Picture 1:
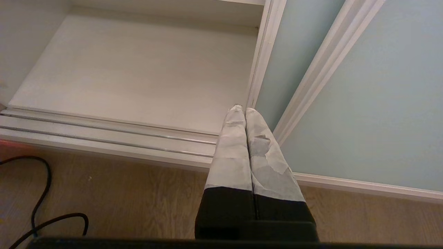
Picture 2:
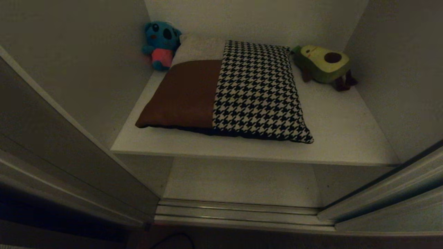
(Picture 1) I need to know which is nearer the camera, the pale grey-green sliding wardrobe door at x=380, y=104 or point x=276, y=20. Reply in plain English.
Looking at the pale grey-green sliding wardrobe door at x=380, y=104 and point x=276, y=20, the camera sits closer to point x=276, y=20.
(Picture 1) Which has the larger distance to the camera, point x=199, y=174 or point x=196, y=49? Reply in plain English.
Of point x=199, y=174 and point x=196, y=49, the one with the larger depth is point x=196, y=49.
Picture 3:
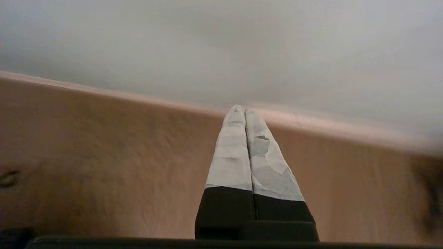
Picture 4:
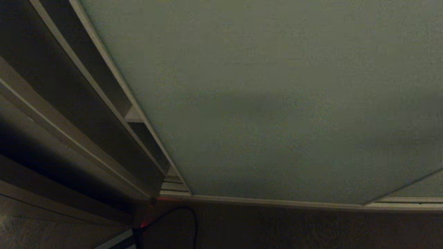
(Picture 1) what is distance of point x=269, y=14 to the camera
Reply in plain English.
The depth at point x=269, y=14 is 239 millimetres.
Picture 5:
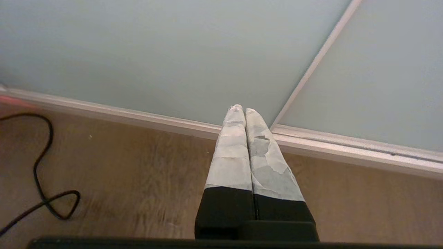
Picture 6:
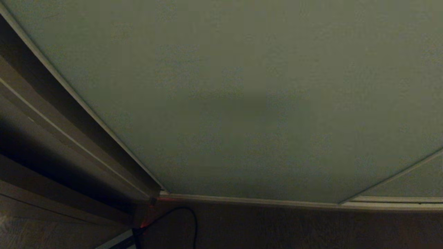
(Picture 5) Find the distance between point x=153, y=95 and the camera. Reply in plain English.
The depth of point x=153, y=95 is 628 millimetres.
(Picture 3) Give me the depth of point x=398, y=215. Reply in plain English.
The picture puts point x=398, y=215 at a depth of 1203 millimetres.
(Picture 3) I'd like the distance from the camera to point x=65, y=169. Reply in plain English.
Along the camera's viewing axis, point x=65, y=169 is 755 millimetres out.
